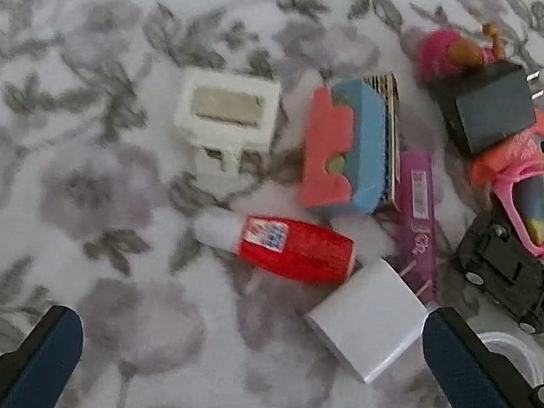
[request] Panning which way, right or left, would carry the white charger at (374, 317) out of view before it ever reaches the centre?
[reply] Left
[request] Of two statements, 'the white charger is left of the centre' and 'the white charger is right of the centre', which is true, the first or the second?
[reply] The second
